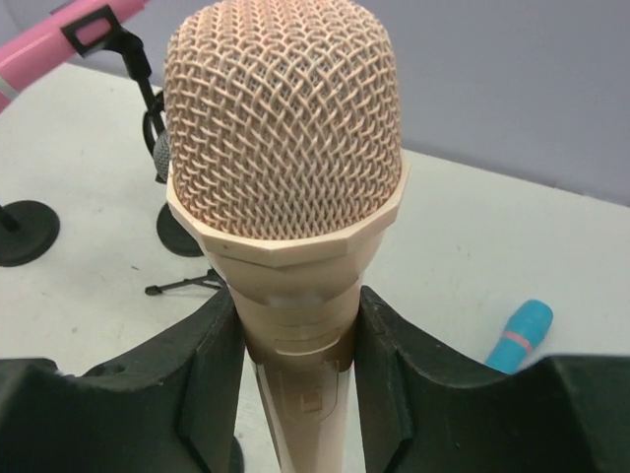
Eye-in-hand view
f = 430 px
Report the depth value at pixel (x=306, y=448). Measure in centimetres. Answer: I'd estimate 15.3cm.
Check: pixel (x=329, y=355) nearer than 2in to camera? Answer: no
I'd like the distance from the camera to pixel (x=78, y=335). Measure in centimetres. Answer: Close to 54.7cm.
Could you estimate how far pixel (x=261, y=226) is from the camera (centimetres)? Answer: Close to 7.9cm.
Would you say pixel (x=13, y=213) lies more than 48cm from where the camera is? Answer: yes
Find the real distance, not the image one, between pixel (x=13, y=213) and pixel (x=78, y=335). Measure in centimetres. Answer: approx 22.9cm
